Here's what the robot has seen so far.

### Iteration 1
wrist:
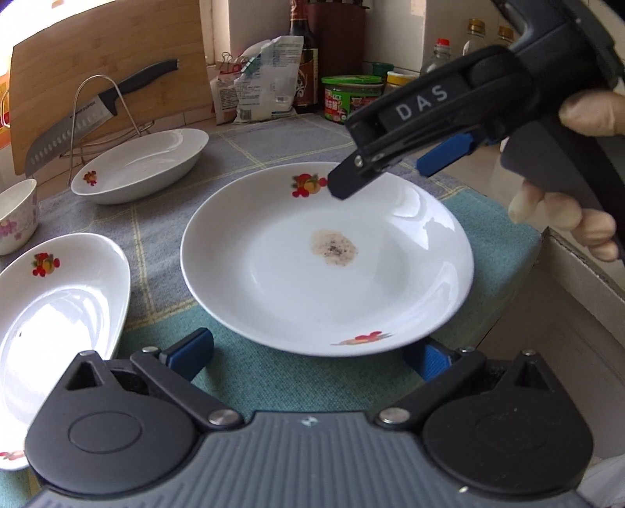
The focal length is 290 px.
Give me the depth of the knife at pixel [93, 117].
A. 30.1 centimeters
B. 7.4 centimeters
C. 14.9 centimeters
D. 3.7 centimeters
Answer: A

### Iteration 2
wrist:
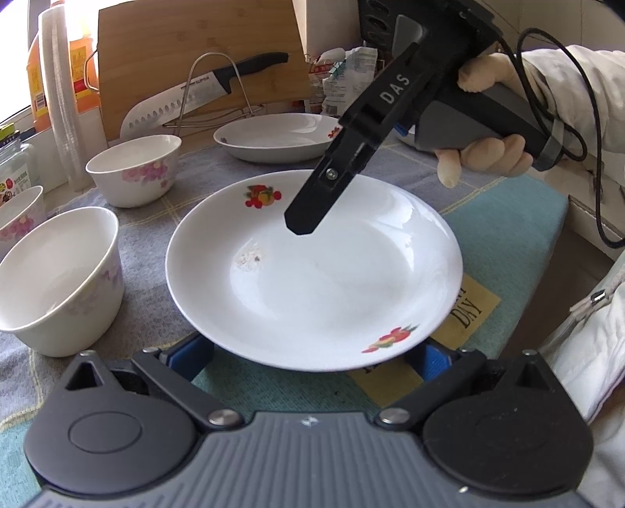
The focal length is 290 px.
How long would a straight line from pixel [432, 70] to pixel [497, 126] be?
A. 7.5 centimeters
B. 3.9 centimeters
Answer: A
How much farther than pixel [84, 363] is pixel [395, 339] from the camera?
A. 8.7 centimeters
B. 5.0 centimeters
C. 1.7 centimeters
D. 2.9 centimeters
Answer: B
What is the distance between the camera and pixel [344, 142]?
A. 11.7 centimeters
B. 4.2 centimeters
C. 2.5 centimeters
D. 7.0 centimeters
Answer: A

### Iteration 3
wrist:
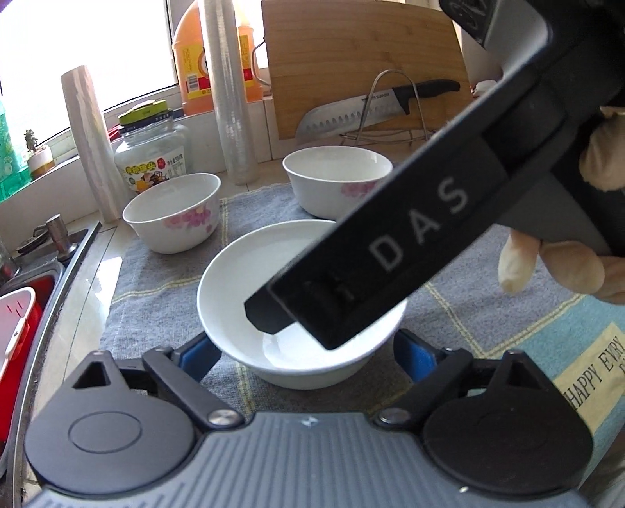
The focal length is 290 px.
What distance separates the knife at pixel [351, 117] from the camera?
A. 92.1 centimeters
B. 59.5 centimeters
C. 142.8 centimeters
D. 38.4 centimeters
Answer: D

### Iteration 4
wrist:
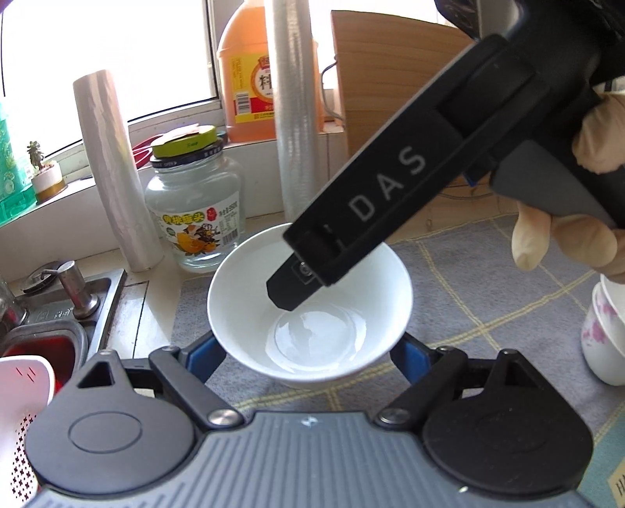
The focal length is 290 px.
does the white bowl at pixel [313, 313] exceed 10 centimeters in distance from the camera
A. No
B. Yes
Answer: B
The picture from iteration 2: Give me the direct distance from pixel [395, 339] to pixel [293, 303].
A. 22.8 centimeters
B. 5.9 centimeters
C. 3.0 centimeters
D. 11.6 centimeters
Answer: B
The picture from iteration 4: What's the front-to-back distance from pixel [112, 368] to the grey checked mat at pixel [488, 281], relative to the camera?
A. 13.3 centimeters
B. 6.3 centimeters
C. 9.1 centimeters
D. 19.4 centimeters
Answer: D
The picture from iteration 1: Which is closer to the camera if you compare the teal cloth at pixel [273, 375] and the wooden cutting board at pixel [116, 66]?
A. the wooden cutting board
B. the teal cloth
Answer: B
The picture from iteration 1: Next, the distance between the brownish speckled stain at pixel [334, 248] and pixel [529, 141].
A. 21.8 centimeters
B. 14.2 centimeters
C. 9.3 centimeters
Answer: B
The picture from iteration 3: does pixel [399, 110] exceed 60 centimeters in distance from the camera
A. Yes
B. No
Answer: B
